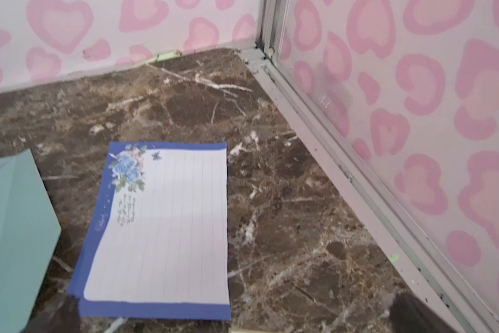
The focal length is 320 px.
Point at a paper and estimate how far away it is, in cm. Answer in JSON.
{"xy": [153, 261], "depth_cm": 25.8}
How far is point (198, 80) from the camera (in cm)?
43.4
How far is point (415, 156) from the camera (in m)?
0.355
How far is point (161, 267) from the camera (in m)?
0.253
